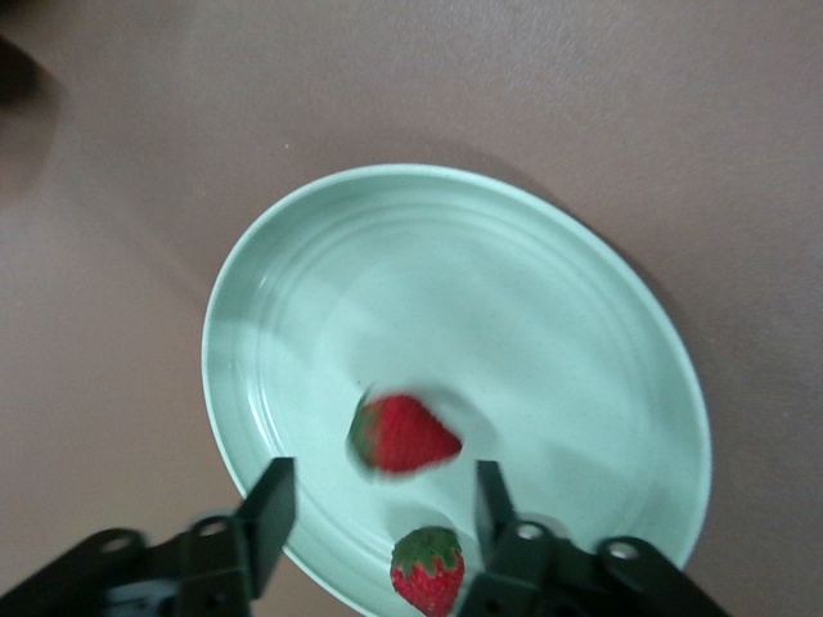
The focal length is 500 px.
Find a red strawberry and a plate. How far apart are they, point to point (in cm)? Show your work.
Red strawberry: at (427, 559), depth ≈ 20.6 cm
Plate: at (441, 283), depth ≈ 18.9 cm
Offset across the image ≈ 11.4 cm
Depth offset = 20.6 - 18.9 = 1.7 cm
Distance = √(offset across the image² + depth offset²) = √(11.4² + 1.7²) = 11.5 cm
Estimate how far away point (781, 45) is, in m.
0.13
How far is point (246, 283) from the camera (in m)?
0.21
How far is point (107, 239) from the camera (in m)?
0.26
